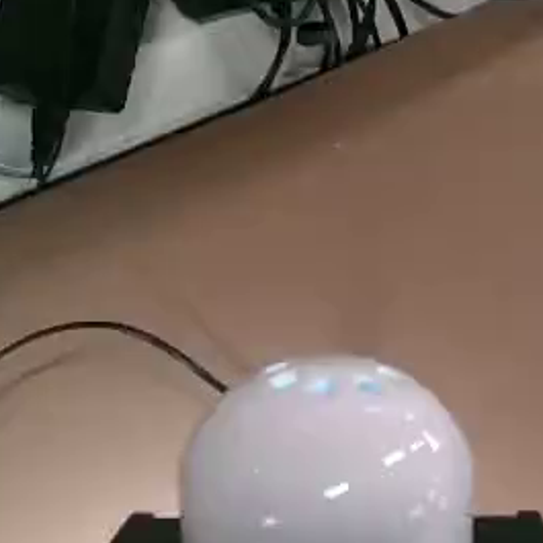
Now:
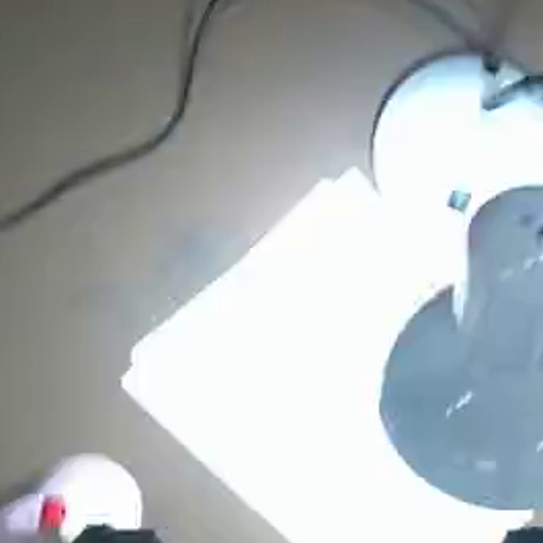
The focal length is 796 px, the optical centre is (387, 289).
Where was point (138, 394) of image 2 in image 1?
out of view
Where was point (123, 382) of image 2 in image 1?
out of view
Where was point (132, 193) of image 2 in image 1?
out of view
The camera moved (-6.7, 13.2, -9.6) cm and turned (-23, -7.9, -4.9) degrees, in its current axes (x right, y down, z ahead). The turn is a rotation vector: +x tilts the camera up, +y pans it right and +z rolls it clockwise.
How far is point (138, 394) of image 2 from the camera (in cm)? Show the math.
Match in image 1: out of view, so can't triangulate
Estimated depth ≈ 58.7 cm
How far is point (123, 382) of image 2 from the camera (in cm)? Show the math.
Match in image 1: out of view, so can't triangulate
Estimated depth ≈ 58.6 cm
